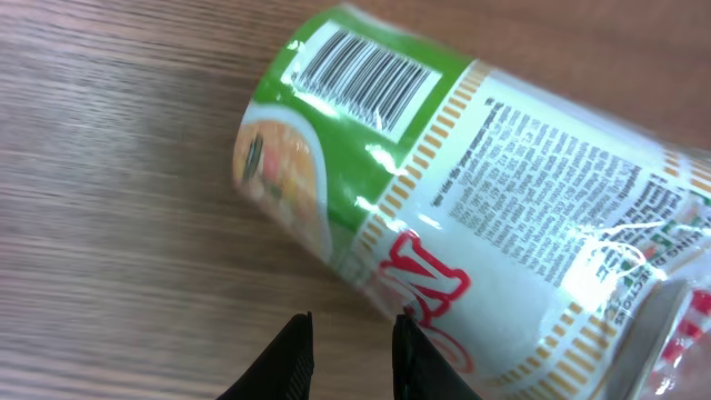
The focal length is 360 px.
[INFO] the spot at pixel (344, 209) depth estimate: 8 cm.
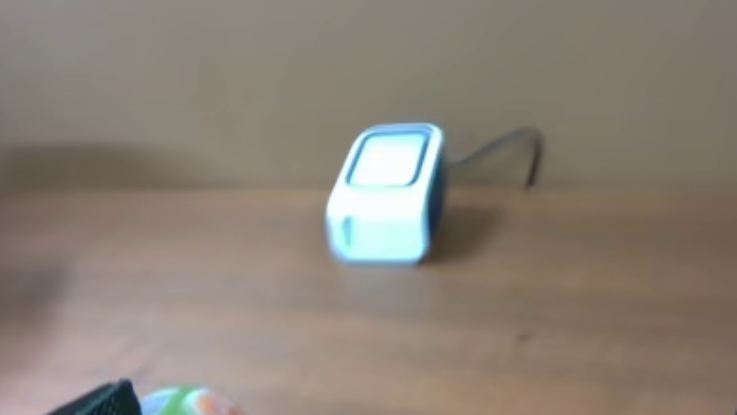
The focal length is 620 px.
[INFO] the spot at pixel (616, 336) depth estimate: 40 cm.
